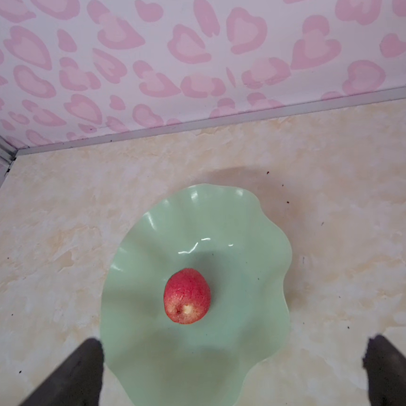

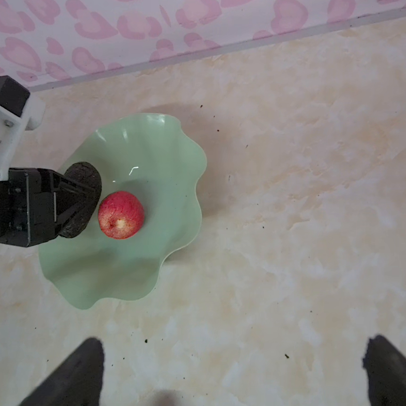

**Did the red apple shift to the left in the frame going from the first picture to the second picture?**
Yes

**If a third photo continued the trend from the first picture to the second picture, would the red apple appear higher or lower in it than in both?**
Higher

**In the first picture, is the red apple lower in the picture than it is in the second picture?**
Yes

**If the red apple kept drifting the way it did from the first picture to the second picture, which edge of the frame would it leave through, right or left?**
Left

